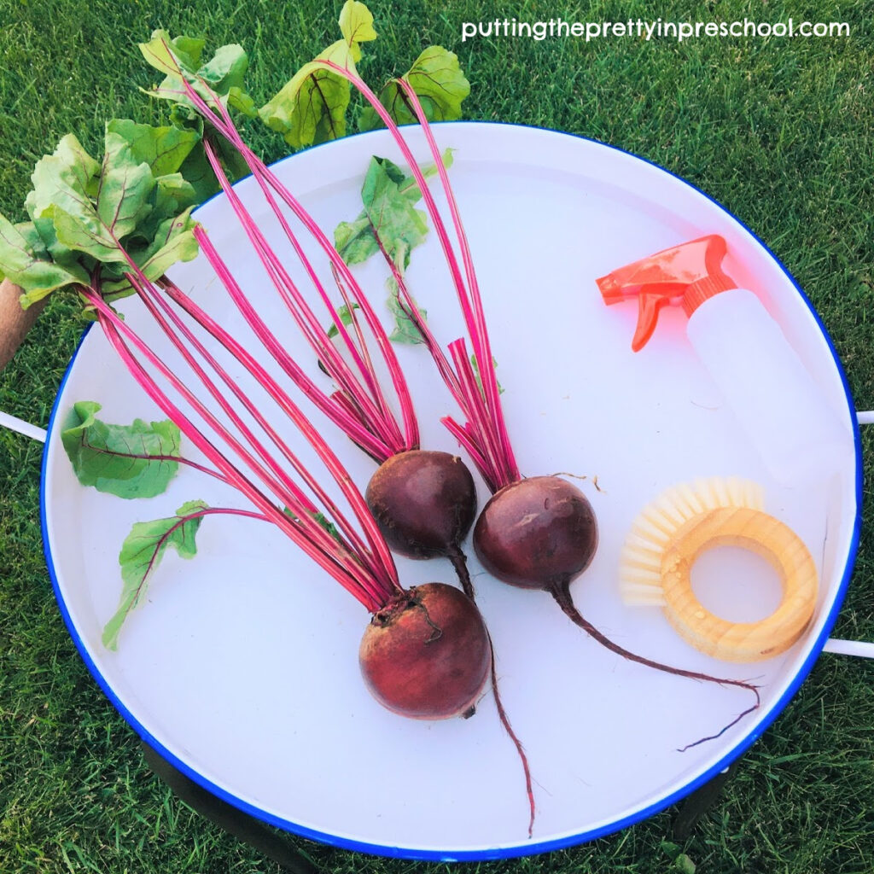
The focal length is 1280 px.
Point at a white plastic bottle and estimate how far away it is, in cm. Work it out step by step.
Pixel: (740, 357)
Opposite edges: (651, 255), (836, 469)
Size in the image = √((836 − 651)² + (469 − 255)²) = 283 px
Real size ≈ 17.0 cm
Depth = focal length × real size ÷ size in the image = 1280 × 17.0 ÷ 283 = 76.9 cm
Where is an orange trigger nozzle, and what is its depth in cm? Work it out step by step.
Pixel: (668, 282)
Opposite edges: (608, 305), (725, 254)
Size in the image = √((725 − 608)² + (305 − 254)²) = 128 px
Real size ≈ 7.9 cm
Depth = focal length × real size ÷ size in the image = 1280 × 7.9 ÷ 128 = 79.0 cm
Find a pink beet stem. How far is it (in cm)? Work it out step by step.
Pixel: (454, 270)
Opposite edges: (335, 64), (517, 476)
Size in the image = √((517 − 335)² + (476 − 64)²) = 450 px
Real size ≈ 27.3 cm
Depth = focal length × real size ÷ size in the image = 1280 × 27.3 ÷ 450 = 77.7 cm
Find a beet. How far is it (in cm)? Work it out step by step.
Pixel: (427, 653)
Opposite edges: (410, 718), (442, 583)
Size in the image = √((442 − 410)² + (718 − 583)²) = 139 px
Real size ≈ 7.5 cm
Depth = focal length × real size ÷ size in the image = 1280 × 7.5 ÷ 139 = 69.1 cm
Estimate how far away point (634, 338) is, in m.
0.80
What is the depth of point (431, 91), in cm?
87.0
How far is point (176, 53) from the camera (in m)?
0.81
